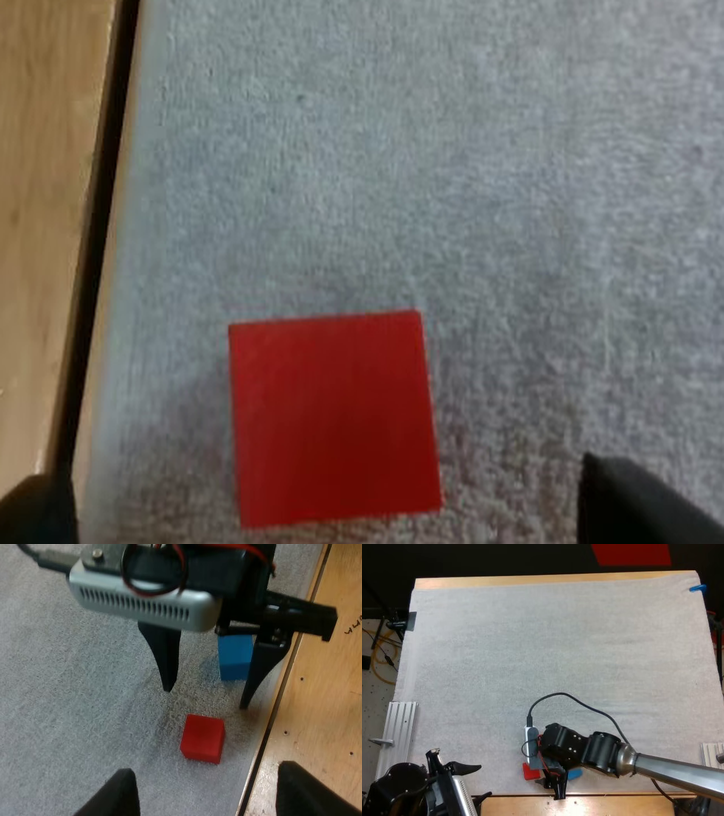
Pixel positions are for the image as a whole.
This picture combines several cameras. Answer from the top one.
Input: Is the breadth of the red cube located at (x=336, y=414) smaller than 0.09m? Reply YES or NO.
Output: YES
